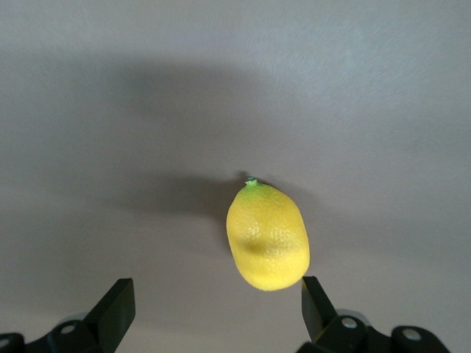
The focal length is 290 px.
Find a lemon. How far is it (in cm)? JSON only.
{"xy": [267, 235], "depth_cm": 19.5}
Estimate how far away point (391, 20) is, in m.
0.193
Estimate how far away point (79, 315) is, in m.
0.300
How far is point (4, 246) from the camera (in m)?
0.278
